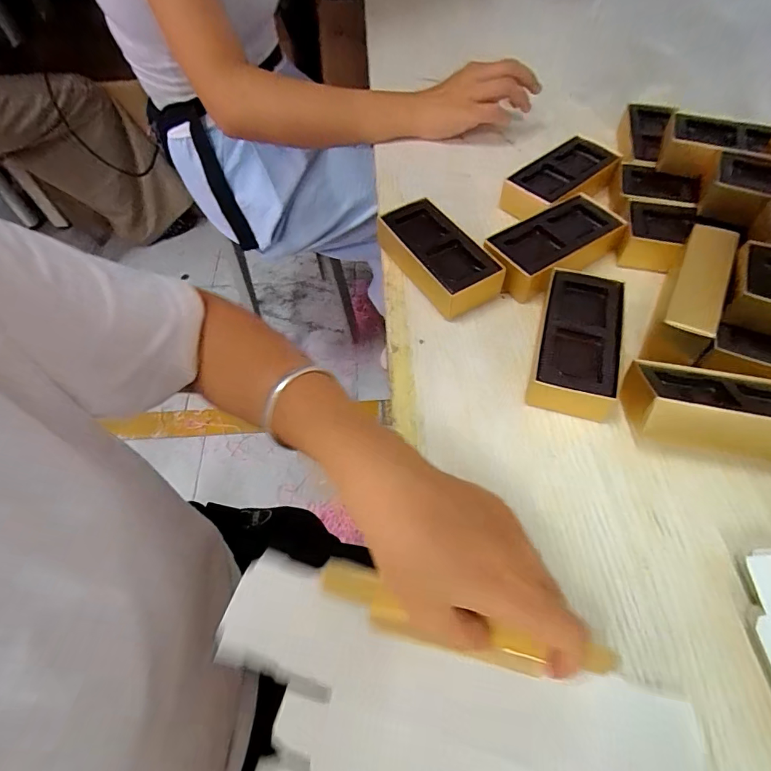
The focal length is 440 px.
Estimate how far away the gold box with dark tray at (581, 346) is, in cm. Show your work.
Opposite edges: (597, 277), (567, 415)
Actual span ≈ 10.8 cm
Apparent span = √((597 - 567)² + (415 - 277)²) = 141 px
Distance from the camera = focal length × actual span / apparent span = 440 × 10.8 / 141 = 33.7 cm
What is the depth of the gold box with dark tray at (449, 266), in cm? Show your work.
Opposite edges: (397, 208), (484, 304)
Actual span ≈ 11.4 cm
Apparent span = √((484 - 397)² + (304 - 208)²) = 130 px
Distance from the camera = focal length × actual span / apparent span = 440 × 11.4 / 130 = 38.6 cm
